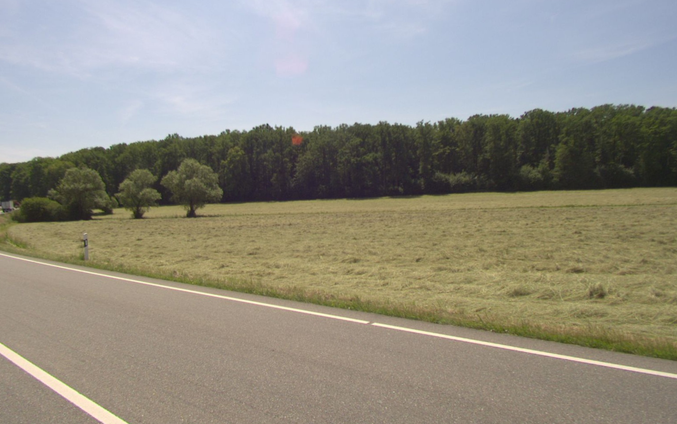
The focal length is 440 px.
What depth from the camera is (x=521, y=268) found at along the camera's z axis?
1648 centimetres

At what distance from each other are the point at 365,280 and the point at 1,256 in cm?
1630

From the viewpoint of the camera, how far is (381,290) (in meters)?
14.4

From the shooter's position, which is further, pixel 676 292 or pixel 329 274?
pixel 329 274

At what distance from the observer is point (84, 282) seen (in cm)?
1045

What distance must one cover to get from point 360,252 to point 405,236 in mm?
10469

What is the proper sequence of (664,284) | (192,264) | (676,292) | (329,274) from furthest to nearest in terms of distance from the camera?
(192,264) > (329,274) > (664,284) > (676,292)

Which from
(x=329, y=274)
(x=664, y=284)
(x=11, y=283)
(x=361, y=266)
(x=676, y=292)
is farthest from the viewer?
(x=361, y=266)

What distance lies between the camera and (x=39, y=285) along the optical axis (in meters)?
10.2

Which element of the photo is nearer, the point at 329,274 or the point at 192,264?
the point at 329,274

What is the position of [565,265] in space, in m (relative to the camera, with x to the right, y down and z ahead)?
(8.39, 1.94, 17.17)

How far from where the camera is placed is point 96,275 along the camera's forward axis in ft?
38.9

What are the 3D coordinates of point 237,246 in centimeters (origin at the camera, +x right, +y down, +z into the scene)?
(-793, 260, 3376)

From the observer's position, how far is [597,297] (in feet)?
39.3

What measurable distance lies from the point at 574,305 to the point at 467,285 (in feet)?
11.3

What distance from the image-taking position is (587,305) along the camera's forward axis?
37.4ft

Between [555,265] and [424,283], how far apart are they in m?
5.90

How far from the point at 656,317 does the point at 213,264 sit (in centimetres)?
1882

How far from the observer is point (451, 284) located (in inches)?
592

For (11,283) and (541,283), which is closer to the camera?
(11,283)

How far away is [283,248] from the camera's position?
30.2 m

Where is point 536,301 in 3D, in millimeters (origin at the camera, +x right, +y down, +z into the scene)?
(5181, 2289, 12123)

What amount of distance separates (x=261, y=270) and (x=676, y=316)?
45.4 ft
